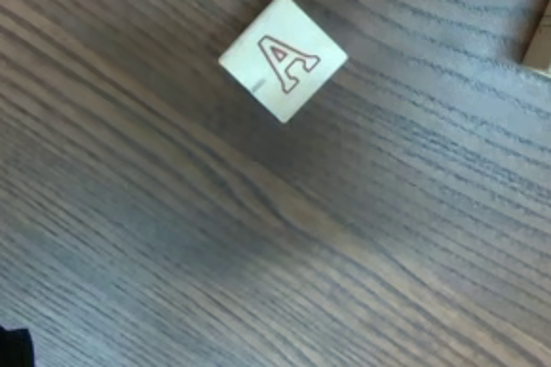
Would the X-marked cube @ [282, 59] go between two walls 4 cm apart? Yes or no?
Yes.
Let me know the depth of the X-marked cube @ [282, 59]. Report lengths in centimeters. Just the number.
19.3
